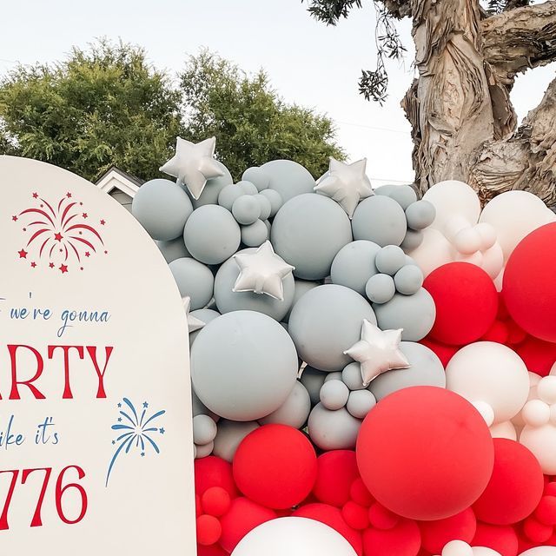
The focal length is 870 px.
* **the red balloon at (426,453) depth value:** 2.6 meters
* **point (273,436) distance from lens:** 2.8 meters
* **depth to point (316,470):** 2.8 meters
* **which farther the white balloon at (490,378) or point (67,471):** The white balloon at (490,378)
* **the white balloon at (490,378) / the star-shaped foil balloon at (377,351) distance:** 0.4 meters
